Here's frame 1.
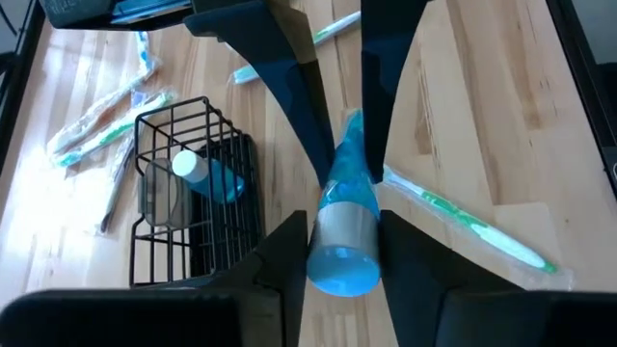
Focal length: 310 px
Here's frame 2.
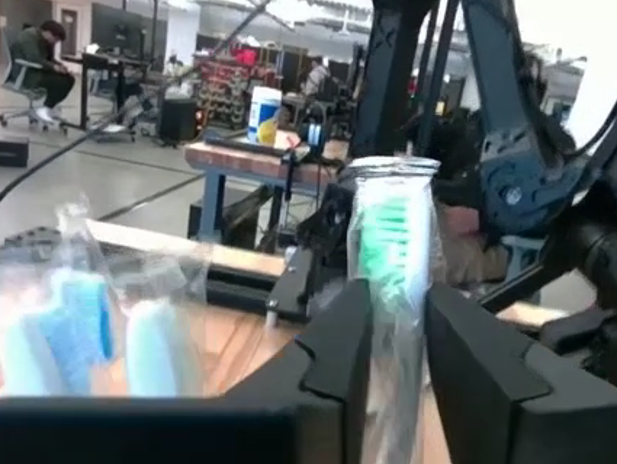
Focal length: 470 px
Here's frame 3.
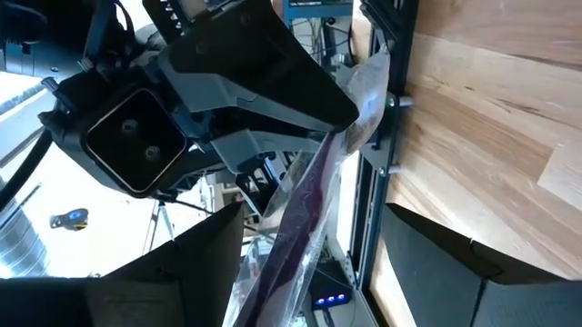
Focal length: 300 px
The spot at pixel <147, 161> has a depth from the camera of 0.160 metres.
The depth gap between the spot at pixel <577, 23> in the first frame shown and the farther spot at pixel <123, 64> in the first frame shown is 0.140 metres.
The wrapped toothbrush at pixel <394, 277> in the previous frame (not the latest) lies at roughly 0.103 metres from the camera.
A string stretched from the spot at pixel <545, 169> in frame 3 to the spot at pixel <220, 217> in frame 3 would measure 0.252 metres.
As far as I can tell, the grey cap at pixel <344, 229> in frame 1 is 0.090 metres from the camera.
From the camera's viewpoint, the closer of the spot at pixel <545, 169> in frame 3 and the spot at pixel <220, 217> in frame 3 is the spot at pixel <220, 217> in frame 3.
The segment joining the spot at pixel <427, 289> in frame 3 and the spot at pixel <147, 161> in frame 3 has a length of 0.146 metres.
